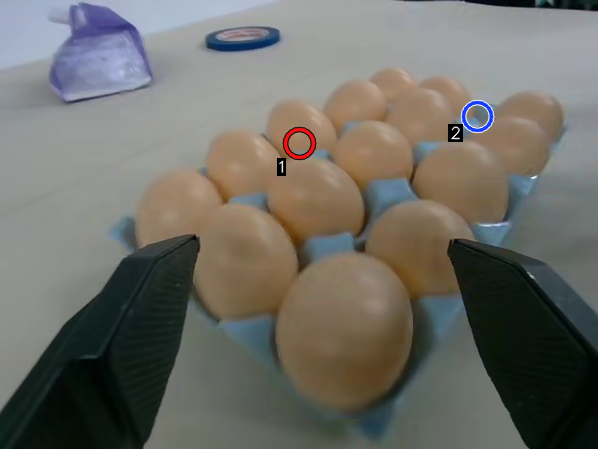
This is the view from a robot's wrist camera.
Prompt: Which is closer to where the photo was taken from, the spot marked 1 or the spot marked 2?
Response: the spot marked 1

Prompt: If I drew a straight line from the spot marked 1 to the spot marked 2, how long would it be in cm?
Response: 13.9 cm

